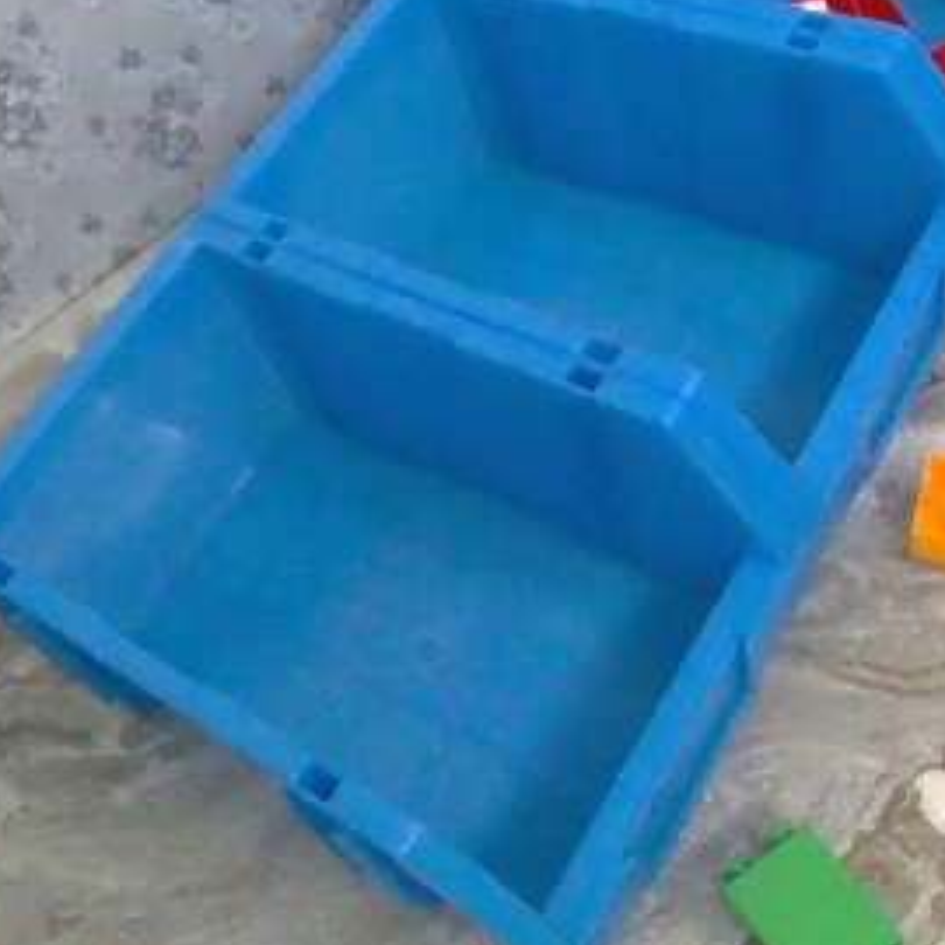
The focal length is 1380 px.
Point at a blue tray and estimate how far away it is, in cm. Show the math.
Location: (449, 474)
Opposite edges: (303, 88), (888, 440)
Size in pixels = sqrt((888 - 303)^2 + (440 - 88)^2) = 683 px
Real size: about 25.1 cm
Depth = focal length * real size / size in pixels = 1380 * 25.1 / 683 = 50.7 cm
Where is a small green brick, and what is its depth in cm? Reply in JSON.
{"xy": [827, 936], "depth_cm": 37.9}
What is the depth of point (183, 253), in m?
0.503
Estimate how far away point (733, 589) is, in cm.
42.4
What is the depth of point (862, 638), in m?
0.458
